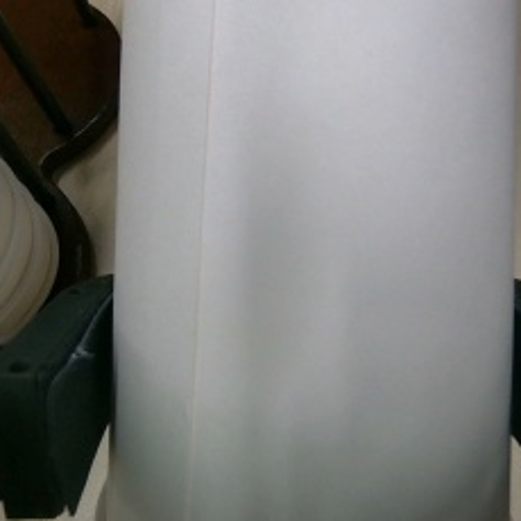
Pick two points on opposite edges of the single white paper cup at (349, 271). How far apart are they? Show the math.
Physical size: about 5.7 cm
Endpoints: (115, 268), (512, 274)
Size in pixels = sqrt((512 - 115)^2 + (274 - 268)^2) = 397 px
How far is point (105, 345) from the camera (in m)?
0.08
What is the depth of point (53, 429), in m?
0.07
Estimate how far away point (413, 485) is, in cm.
6.2
